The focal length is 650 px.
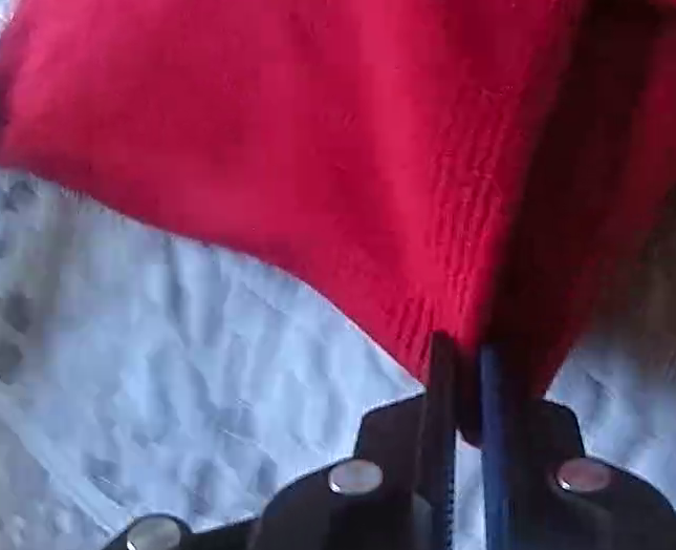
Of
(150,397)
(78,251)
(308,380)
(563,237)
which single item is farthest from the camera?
(78,251)

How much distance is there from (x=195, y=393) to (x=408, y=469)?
163 mm

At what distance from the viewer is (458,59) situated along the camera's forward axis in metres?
0.144

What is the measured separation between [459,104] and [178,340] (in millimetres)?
150

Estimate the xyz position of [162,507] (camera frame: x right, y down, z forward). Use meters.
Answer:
(-0.071, 0.091, 0.236)

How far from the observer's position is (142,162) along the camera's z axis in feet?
0.807

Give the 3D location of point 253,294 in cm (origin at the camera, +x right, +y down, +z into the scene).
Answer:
(-3.0, 0.7, 22.2)

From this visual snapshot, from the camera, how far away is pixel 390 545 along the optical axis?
0.245 ft

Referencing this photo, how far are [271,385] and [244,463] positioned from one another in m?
0.030

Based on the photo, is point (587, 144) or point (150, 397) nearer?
point (587, 144)

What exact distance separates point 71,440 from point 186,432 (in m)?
0.084

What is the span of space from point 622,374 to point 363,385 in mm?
77

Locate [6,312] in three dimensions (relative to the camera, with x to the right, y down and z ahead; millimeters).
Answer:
(-191, 26, 334)

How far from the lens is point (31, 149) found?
0.318 meters

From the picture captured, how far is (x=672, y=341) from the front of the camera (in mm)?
137

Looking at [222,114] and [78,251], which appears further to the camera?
[78,251]

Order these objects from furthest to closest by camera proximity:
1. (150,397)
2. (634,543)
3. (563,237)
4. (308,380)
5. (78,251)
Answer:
(78,251)
(150,397)
(308,380)
(563,237)
(634,543)

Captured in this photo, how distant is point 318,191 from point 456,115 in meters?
0.056

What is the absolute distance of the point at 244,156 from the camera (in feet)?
0.680

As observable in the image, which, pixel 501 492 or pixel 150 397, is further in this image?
pixel 150 397

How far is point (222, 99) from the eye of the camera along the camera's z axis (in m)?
0.216

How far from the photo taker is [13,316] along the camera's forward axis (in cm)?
32.8

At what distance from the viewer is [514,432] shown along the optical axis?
89 millimetres
